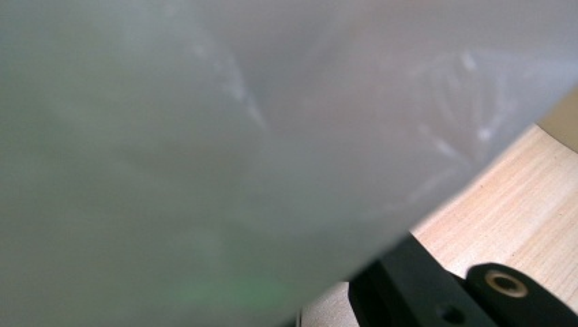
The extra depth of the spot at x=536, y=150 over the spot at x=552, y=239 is 4.3 centimeters.
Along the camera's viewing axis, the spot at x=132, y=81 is 14.3 centimeters out.
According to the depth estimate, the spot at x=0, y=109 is 12.4 centimeters from the camera.
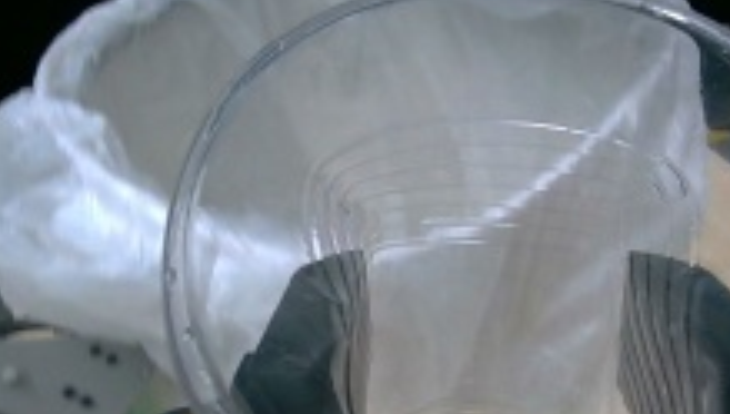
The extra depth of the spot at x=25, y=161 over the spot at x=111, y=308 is 3.3 centimeters.
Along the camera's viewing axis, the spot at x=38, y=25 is 110.1 centimeters out.
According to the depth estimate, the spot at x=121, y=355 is 28.6 centimeters from the camera.
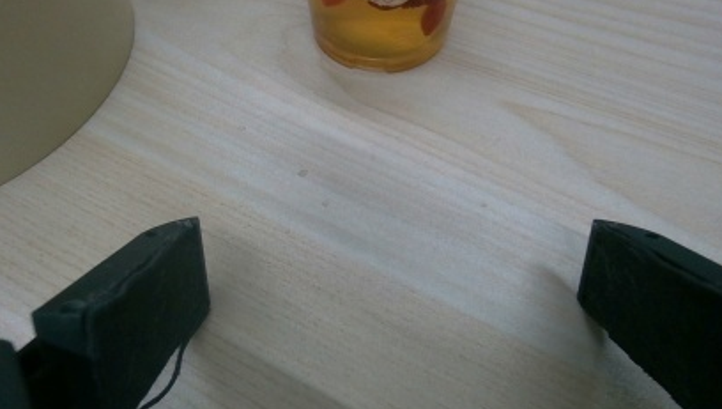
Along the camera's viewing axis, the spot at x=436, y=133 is 12.0 centimeters out.
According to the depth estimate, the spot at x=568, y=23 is 14.4 centimeters from the camera.
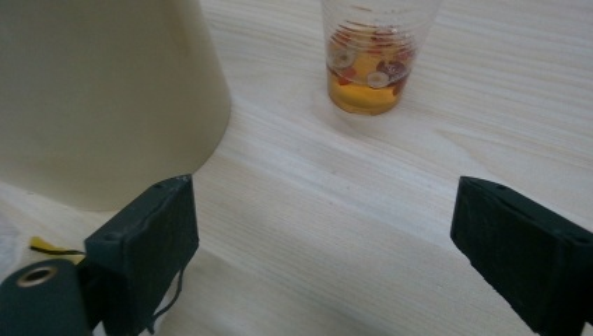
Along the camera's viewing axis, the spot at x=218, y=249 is 15.6 centimeters out.
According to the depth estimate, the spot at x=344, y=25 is 14.8 centimeters from the camera.
